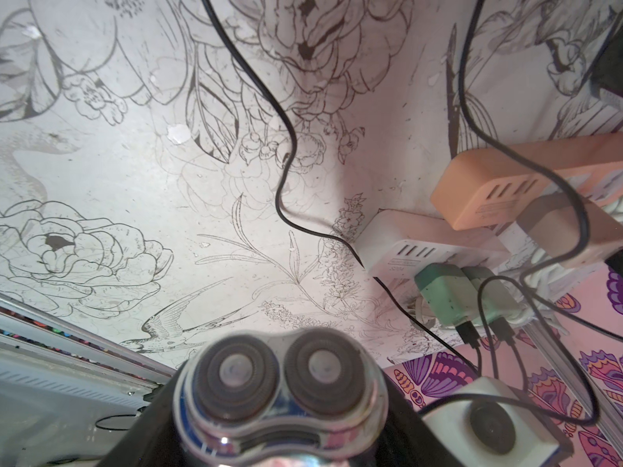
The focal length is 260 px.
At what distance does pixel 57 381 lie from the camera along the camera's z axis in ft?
0.937

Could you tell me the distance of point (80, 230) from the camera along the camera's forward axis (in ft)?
0.513

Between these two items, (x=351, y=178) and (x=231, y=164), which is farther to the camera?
(x=351, y=178)

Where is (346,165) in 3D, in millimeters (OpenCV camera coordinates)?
(23, -44, 184)

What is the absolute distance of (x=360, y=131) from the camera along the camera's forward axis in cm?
16.7

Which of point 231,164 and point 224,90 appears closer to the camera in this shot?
point 224,90

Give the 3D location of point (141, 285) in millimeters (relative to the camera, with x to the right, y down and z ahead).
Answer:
(-147, 42, 212)

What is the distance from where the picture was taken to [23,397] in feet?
0.963

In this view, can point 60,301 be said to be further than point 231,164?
Yes

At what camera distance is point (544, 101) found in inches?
7.71

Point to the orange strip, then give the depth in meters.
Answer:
(527, 178), 0.205 meters

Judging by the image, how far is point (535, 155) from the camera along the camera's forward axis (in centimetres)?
21.8

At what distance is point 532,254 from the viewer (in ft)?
1.251

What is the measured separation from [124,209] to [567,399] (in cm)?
93.8

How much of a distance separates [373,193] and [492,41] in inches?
4.04

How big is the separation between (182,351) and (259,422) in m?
0.322

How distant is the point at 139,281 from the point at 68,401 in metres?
0.303

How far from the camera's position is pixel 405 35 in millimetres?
135
